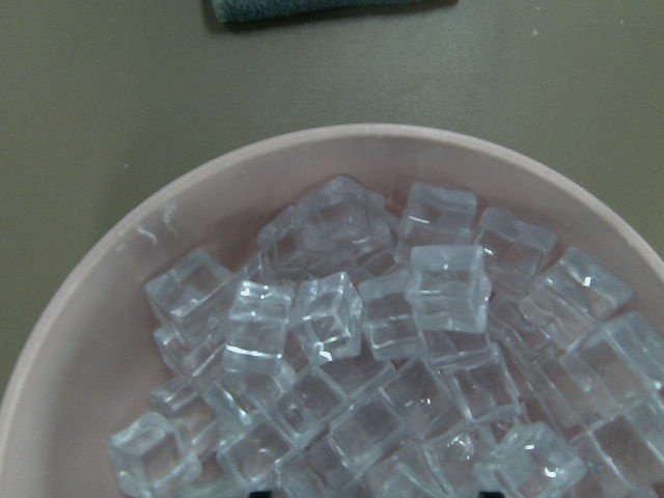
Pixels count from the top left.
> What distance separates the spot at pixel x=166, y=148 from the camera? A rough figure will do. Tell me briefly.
Somewhere near 229 millimeters.
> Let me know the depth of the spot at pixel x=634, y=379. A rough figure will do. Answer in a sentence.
It's about 145 millimeters away.
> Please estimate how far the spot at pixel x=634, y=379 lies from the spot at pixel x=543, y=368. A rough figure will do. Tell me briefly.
Somewhere around 27 millimeters.
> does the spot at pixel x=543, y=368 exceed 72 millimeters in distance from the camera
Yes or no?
yes
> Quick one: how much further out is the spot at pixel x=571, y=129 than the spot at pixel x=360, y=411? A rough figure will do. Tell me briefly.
Around 65 millimeters, I think.
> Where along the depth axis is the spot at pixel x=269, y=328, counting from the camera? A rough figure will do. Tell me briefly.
Roughly 168 millimeters from the viewpoint.
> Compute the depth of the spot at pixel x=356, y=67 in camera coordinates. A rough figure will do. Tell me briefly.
About 236 millimeters.
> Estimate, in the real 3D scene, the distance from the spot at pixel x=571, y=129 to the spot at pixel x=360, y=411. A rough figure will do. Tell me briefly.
Just about 174 millimeters.
